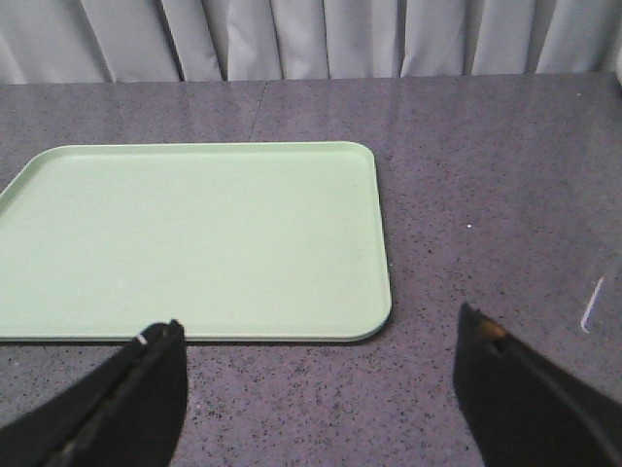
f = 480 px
The left-right offset of the tray at pixel (249, 240) with respect to the end effector is 5.8 cm left.
Looking down the gripper's axis, the fingertips are behind the tray at pixel (249, 240) by 29.8 cm.
